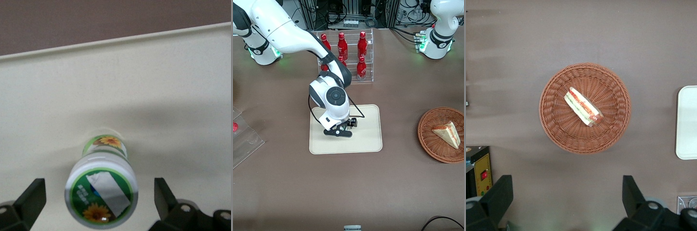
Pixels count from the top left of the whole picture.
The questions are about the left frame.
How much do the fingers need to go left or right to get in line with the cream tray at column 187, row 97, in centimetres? right by 9.3 centimetres
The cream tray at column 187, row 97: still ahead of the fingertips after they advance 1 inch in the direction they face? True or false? true
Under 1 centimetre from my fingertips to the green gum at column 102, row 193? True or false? false
